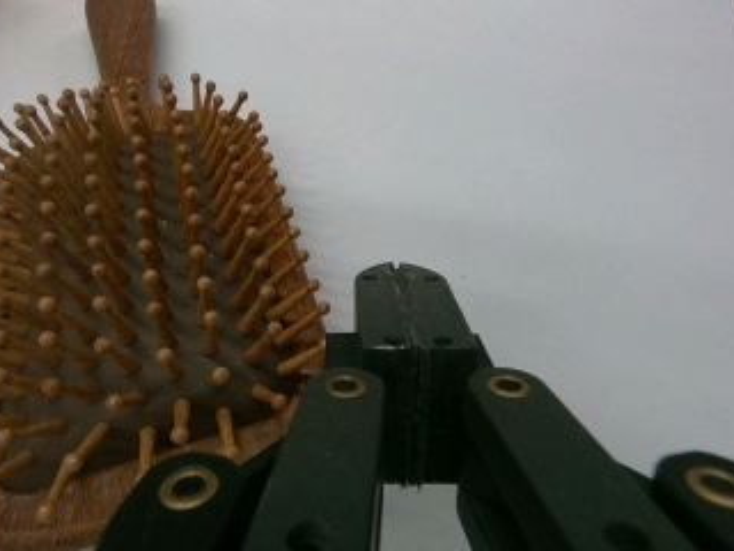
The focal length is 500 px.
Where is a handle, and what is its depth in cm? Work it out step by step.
Location: (118, 51)
Edges: (95, 44), (152, 44)
Size in the image = 152 - 95 = 57 px
Physical size ≈ 2.3 cm
Distance = focal length * physical size / size in the image = 500 * 2.3 / 57 = 20.2 cm
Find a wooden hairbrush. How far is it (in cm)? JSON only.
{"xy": [129, 290], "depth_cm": 10.5}
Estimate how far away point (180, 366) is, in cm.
9.3
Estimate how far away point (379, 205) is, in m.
0.169
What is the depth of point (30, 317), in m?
0.097
